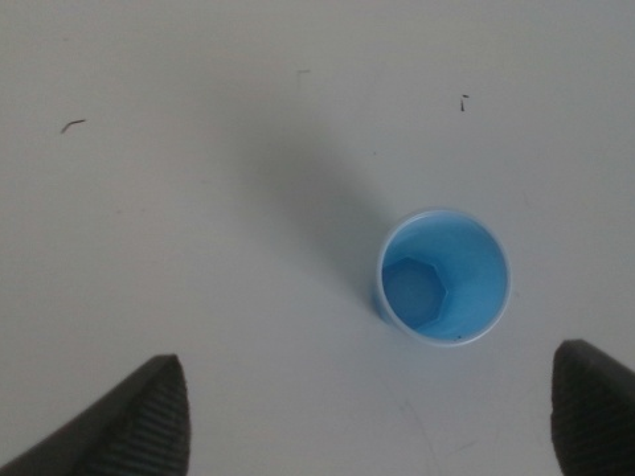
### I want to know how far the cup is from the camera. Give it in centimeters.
36.7 cm.

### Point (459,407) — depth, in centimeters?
35.9 cm.

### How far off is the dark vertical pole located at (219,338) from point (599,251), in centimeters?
The camera can't see the dark vertical pole from here.

